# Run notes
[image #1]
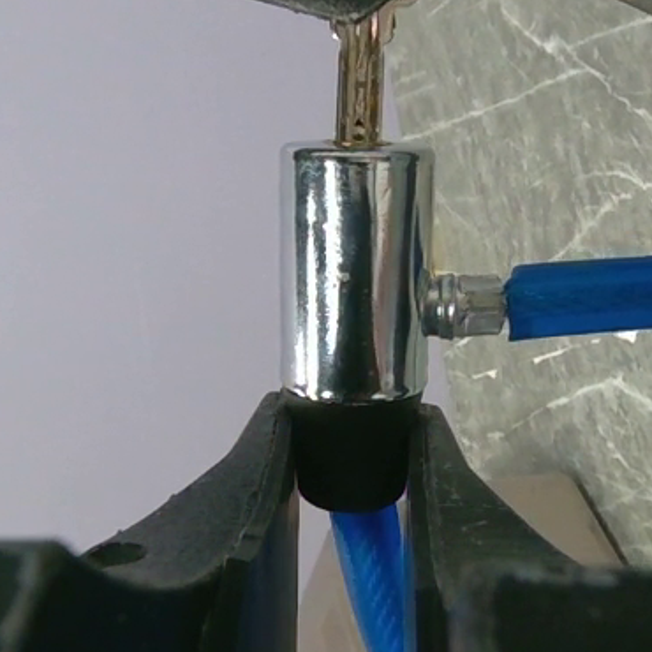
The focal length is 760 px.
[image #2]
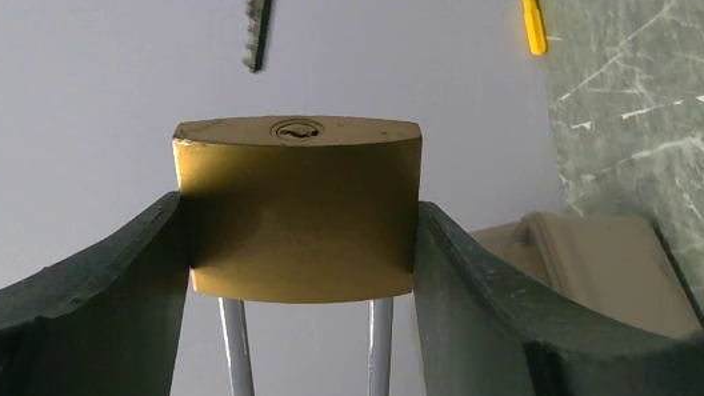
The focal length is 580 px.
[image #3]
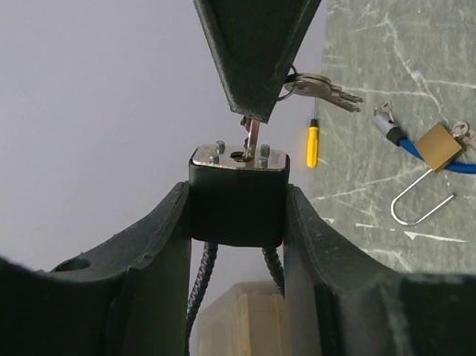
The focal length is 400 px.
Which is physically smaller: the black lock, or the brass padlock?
The black lock
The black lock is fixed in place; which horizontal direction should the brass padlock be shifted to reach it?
Left
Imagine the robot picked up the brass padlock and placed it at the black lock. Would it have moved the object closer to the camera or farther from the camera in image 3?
Closer
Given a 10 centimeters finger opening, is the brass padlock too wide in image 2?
No
